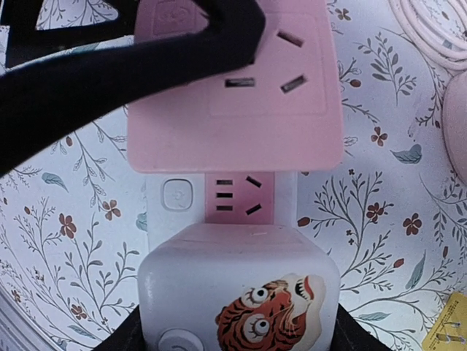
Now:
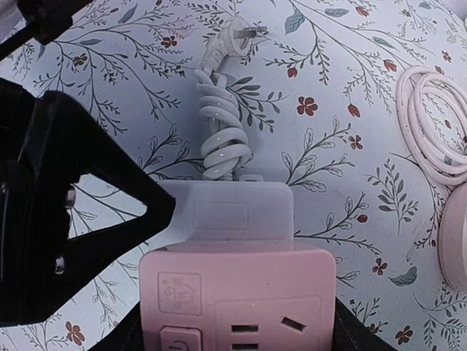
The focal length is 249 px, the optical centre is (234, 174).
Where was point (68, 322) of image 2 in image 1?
[61, 214]
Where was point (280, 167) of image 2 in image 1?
hidden
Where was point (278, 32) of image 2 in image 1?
out of view
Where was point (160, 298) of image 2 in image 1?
moved
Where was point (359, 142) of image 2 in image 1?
[346, 14]
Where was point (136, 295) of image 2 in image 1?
[124, 168]
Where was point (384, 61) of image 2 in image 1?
out of view
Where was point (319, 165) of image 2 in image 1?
hidden
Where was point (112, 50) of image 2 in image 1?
out of view
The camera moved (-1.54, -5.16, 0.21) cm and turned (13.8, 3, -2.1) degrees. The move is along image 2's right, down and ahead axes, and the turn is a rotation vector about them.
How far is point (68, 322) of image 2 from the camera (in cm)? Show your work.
Same point in image 1: (61, 214)
Lens distortion: too large to triangulate
Estimated depth ≈ 13.8 cm
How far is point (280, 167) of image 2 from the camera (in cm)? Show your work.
Same point in image 1: hidden, so can't triangulate
Estimated depth ≈ 16.5 cm
